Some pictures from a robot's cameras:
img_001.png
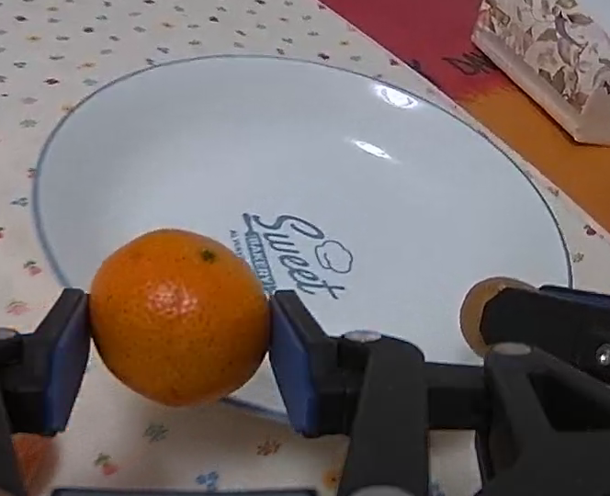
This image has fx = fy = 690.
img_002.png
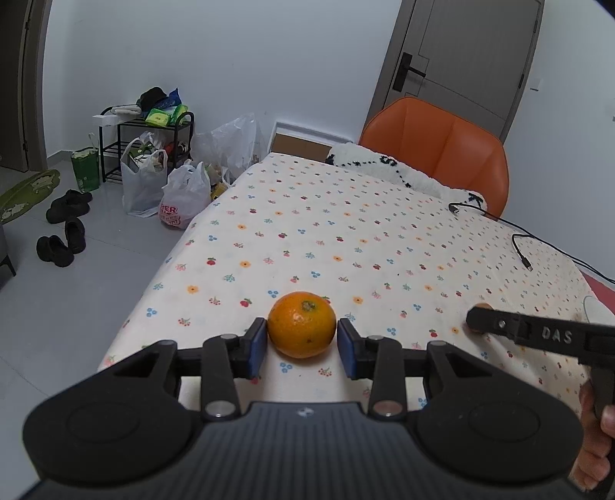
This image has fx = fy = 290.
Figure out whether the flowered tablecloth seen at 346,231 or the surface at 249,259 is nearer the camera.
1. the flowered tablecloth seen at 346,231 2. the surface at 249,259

2

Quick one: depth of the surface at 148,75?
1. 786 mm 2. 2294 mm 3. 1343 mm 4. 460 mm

3

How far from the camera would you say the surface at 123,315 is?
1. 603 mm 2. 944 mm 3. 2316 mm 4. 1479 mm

2

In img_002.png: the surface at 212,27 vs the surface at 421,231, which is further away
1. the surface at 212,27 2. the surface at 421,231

1

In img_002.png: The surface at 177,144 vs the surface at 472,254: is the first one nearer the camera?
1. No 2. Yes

1

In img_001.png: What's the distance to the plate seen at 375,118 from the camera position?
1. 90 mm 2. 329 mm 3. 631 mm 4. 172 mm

2

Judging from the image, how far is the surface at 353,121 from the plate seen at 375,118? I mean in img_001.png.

11 mm

